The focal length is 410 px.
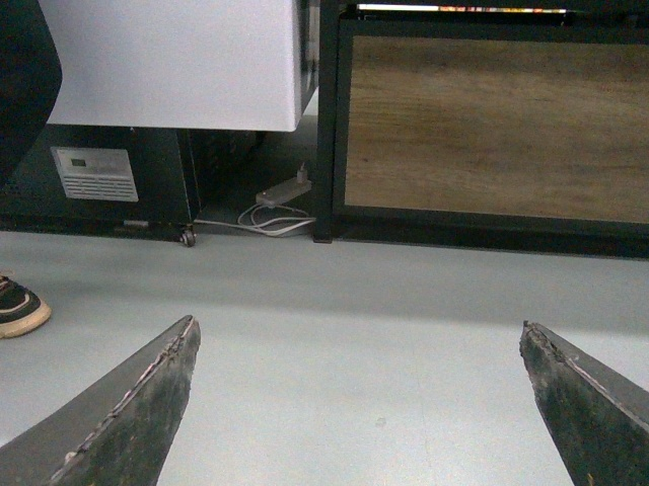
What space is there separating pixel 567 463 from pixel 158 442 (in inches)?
3.33

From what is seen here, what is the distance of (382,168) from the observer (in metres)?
1.03

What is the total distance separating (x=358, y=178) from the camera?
105.0 cm

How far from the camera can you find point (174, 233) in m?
1.13

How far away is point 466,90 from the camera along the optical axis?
36.12 inches

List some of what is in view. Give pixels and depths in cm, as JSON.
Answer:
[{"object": "shoe", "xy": [18, 307], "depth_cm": 83.6}]

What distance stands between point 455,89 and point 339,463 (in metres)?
0.81

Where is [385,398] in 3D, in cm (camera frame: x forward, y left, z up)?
(72.4, -11.1, -27.3)

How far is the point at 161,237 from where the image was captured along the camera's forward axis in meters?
1.14

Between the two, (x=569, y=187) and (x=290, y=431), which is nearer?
(x=290, y=431)

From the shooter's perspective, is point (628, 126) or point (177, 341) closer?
point (177, 341)

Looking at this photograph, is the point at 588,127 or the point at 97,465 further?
the point at 588,127

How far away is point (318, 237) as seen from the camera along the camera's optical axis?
114.8 centimetres

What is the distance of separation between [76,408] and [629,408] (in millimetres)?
94

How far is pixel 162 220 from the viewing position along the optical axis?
3.716ft

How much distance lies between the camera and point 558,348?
8.6 centimetres

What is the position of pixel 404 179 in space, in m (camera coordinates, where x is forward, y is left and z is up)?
(1.042, -0.207, 0.173)
